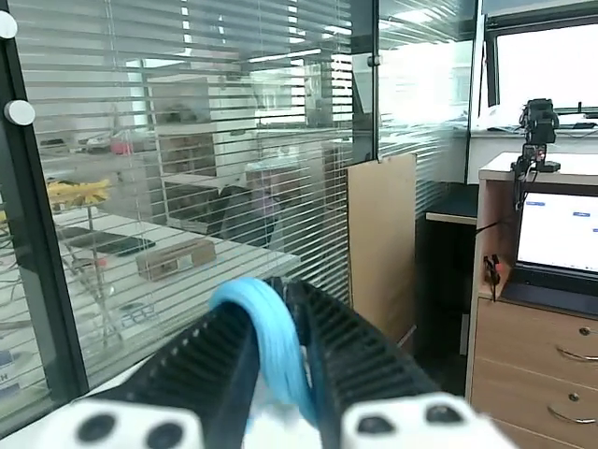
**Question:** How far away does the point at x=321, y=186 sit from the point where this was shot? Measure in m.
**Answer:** Depth: 1.133 metres.

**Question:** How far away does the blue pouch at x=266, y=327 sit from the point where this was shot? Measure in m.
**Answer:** Depth: 0.112 metres.

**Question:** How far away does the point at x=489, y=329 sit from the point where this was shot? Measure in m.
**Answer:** Depth: 1.157 metres.

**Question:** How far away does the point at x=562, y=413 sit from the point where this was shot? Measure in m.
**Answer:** Depth: 1.099 metres.

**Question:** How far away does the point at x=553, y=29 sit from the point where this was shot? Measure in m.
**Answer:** Depth: 1.755 metres.

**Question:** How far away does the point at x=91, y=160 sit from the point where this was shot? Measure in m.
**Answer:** Depth: 0.674 metres.

